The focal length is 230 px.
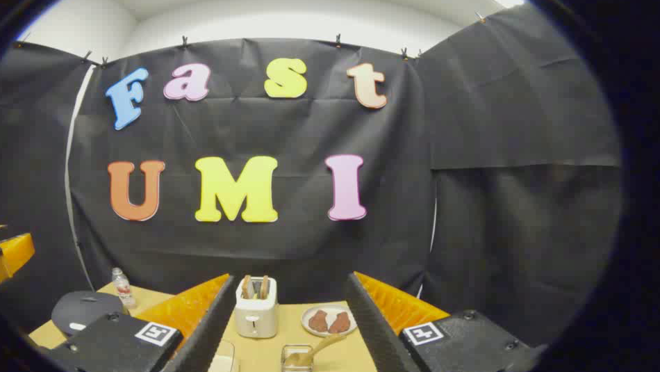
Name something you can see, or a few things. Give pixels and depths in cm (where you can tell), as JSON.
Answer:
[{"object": "plate", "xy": [329, 321], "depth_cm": 61.8}, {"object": "small bottle", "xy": [121, 288], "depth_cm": 42.5}, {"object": "small glass bowl", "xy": [297, 361]}, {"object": "white chopstick holder", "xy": [256, 311], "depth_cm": 49.5}]

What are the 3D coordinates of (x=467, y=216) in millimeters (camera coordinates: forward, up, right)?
(827, -140, 606)

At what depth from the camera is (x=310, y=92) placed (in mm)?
953

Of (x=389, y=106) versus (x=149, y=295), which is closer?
(x=149, y=295)

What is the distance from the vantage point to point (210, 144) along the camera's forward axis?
0.834 meters

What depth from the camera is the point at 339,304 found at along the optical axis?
738 millimetres

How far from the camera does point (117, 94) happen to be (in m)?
0.622

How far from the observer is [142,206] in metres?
0.705

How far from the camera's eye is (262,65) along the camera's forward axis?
2.947ft

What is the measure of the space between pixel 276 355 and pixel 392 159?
0.971 metres

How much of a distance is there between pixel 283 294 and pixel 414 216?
720 mm

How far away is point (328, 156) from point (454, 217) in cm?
64.9

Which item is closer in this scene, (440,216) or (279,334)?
(279,334)

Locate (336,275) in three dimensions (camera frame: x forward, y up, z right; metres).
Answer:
(0.923, -0.447, 0.043)

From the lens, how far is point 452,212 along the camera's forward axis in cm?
91.0

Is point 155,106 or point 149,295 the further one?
point 155,106

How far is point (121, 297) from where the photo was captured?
41.6 centimetres

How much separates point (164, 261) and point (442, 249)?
4.172 feet
